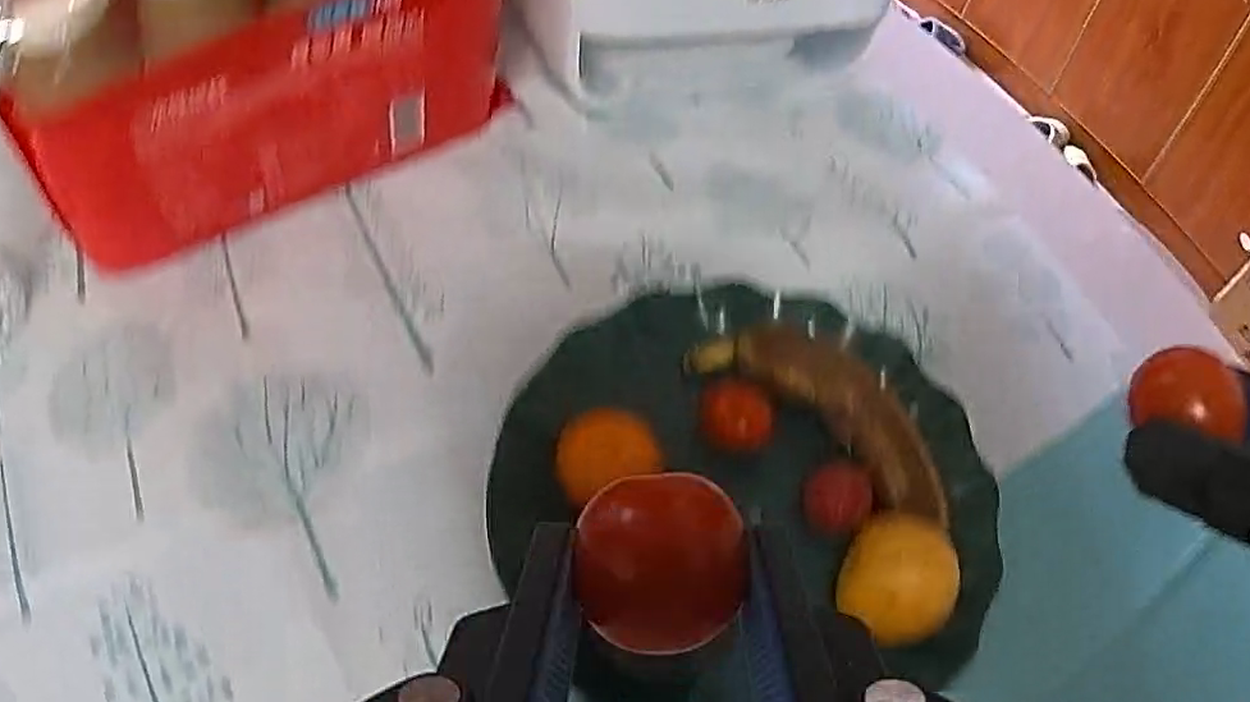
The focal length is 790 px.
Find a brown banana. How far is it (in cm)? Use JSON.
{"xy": [811, 370], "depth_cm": 38.0}
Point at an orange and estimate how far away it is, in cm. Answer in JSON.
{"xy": [604, 445], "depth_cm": 33.7}
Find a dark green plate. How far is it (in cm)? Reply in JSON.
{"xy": [626, 358], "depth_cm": 39.3}
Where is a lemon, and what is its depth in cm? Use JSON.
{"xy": [896, 578], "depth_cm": 30.4}
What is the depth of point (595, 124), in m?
0.513
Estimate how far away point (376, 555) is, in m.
0.334
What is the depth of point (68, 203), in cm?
33.2
